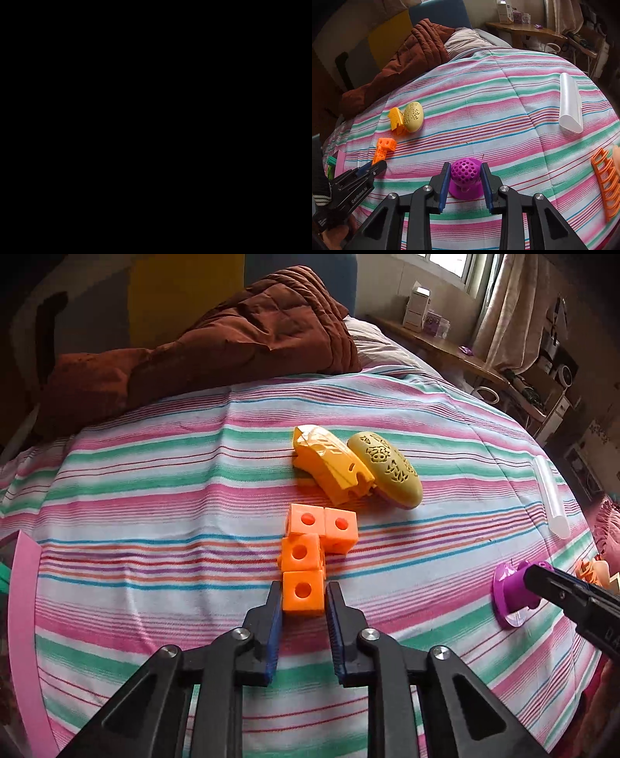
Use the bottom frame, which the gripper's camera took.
### Compare the depth of the spot at pixel (264, 423) and the spot at pixel (492, 623). Which is farther? Tell me briefly.
I think the spot at pixel (264, 423).

### Compare the depth of the spot at pixel (252, 689) and the striped bedspread at (154, 495). Which is farther? Tell me briefly.
I think the striped bedspread at (154, 495).

### Compare the depth of the spot at pixel (397, 362) and the spot at pixel (327, 578). Which is farther? Tell me briefly.
I think the spot at pixel (397, 362).

### Compare the depth of the spot at pixel (372, 460) and the spot at pixel (179, 543). Which is farther? Tell me briefly.
I think the spot at pixel (372, 460).

### How far is it from the spot at pixel (372, 460) over to the striped bedspread at (154, 495)? In centimetres, please. Tell me briefly.
Around 15.9 centimeters.

